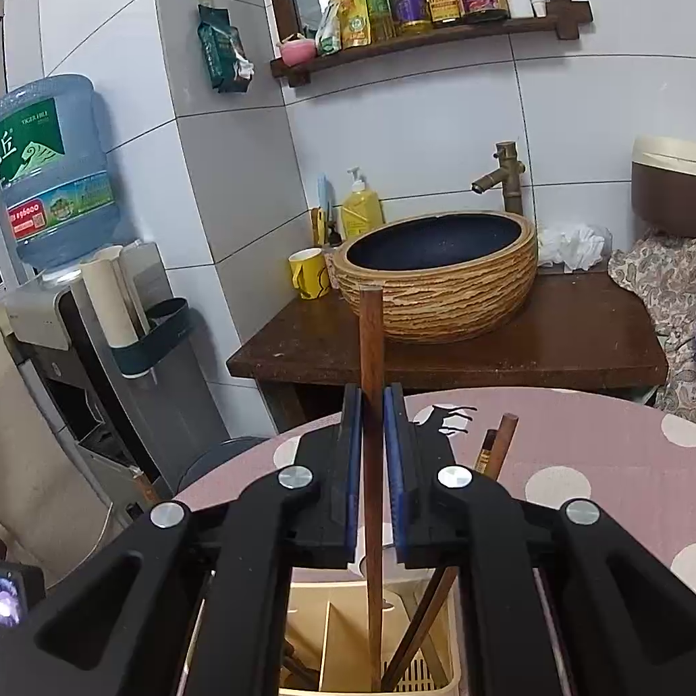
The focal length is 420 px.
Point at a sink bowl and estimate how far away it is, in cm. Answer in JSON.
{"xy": [455, 273], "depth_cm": 59.6}
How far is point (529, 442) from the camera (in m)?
0.44
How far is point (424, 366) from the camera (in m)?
0.63
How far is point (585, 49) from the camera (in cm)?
71.2
